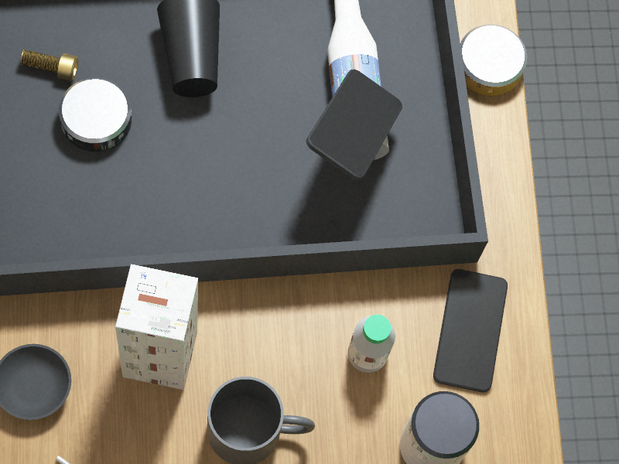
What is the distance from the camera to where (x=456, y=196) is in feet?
6.383

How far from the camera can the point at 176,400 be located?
183.9 cm

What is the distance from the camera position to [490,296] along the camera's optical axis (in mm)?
1899

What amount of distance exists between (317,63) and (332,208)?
191 mm

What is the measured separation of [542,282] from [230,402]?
0.398 metres

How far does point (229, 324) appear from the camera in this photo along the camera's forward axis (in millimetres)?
1874

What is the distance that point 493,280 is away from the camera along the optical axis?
1.906 m

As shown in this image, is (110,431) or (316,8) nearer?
(110,431)

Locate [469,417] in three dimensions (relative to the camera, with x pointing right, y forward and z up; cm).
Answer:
(17.2, 174.2, -19.9)

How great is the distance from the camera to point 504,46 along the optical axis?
1.983 m

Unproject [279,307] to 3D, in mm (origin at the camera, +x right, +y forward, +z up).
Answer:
(-35, 1885, -88)

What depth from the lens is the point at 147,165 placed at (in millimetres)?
1931

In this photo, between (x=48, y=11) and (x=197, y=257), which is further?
(x=48, y=11)

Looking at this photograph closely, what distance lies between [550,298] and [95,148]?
1.157 meters

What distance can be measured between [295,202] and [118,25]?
0.315m

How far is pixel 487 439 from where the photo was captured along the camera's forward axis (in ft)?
6.064
